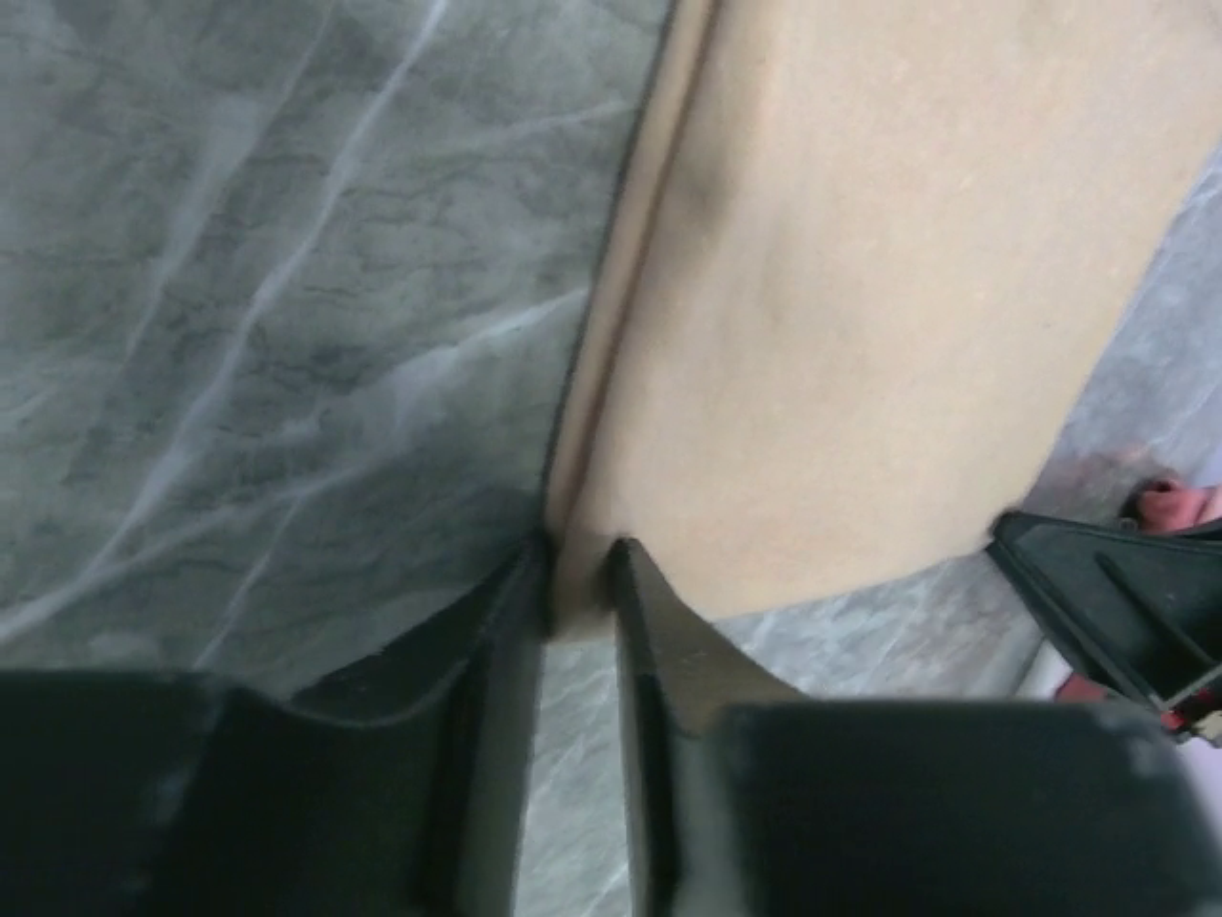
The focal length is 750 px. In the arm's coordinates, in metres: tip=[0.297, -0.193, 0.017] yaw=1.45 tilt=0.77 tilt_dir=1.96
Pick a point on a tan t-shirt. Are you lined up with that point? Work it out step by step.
Tan t-shirt: pixel (860, 325)
Going straight down, the gripper lands at: (577, 551)
Error right in the picture ≈ 0.080 m
Error up in the picture ≈ 0.031 m
Picture right, in the arm's axes = (cos(yaw), sin(yaw)) = (cos(1.45), sin(1.45)) = (0.121, 0.993)
Picture up, in the arm's axes = (-sin(yaw), cos(yaw)) = (-0.993, 0.121)
Move = error right × picture right + error up × picture up = 0.080 × (0.121, 0.993) + 0.031 × (-0.993, 0.121) = (-0.021, 0.083) m
Target = tip + move = (0.297, -0.193) + (-0.021, 0.083) = (0.276, -0.110) m
Distance to move = √((-0.021)² + 0.083²) = 0.086 m
Lined up (within 0.02 m)? 0.086 ≥ 0.02, so no
